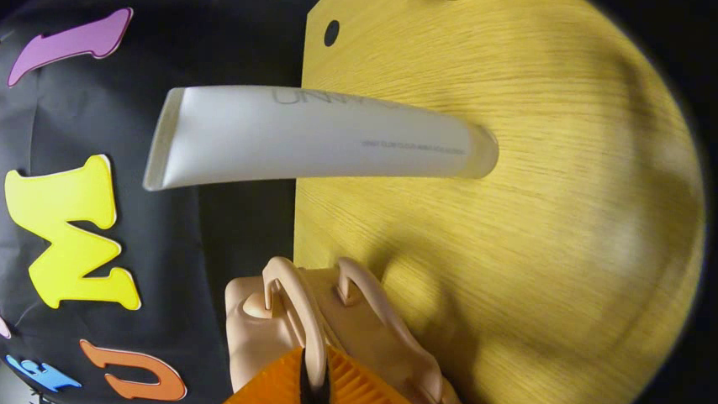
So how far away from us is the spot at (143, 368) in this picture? around 36.2 cm
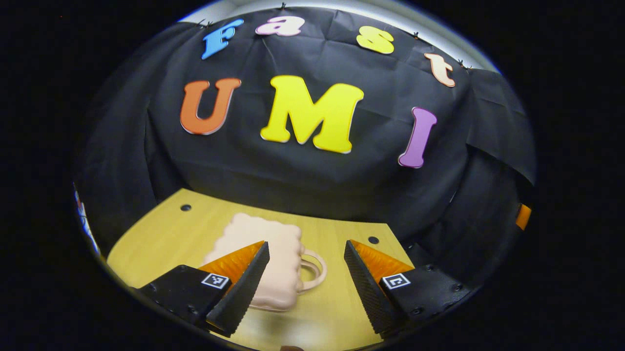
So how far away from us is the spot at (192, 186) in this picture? around 60.8 cm
